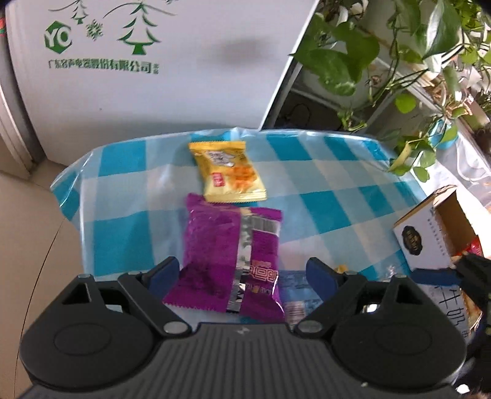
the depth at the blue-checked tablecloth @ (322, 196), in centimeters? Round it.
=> Maybe 27 cm.
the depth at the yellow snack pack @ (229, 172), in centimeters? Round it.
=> Maybe 23 cm.
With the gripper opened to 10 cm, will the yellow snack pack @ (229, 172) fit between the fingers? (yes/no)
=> yes
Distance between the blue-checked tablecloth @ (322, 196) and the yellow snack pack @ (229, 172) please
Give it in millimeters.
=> Close to 122 mm.
